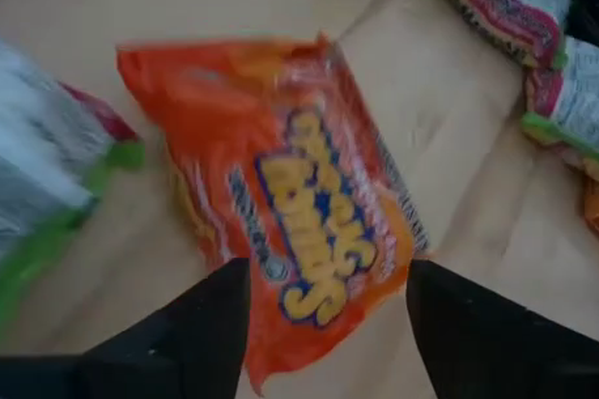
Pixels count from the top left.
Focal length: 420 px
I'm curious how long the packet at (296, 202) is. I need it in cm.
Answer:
13.9
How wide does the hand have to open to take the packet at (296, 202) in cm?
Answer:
9.7
